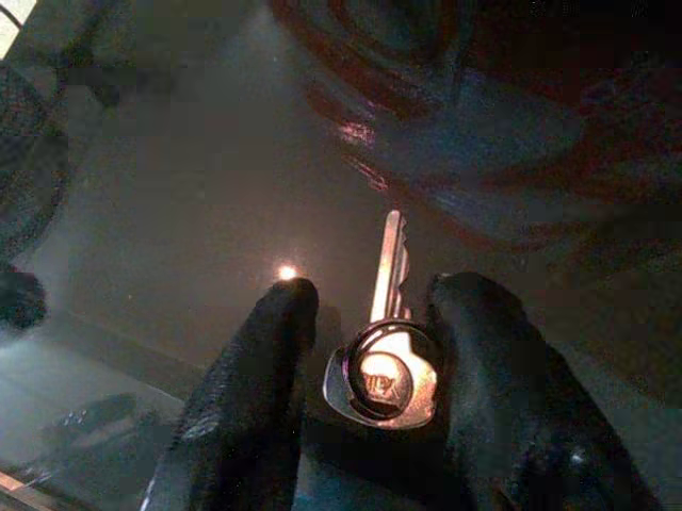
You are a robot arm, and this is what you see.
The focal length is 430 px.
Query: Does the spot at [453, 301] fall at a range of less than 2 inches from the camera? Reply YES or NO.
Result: NO
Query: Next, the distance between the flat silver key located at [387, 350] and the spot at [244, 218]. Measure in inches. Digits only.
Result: 2.9
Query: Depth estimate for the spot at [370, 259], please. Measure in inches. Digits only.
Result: 5.1
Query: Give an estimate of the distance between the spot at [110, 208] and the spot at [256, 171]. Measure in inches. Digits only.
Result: 2.4
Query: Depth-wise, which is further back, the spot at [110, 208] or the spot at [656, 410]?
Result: spot at [110, 208]
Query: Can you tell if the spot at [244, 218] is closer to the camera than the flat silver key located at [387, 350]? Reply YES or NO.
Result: NO
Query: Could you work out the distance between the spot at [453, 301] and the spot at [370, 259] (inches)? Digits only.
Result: 1.7
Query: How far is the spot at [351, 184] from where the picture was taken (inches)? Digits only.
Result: 5.5
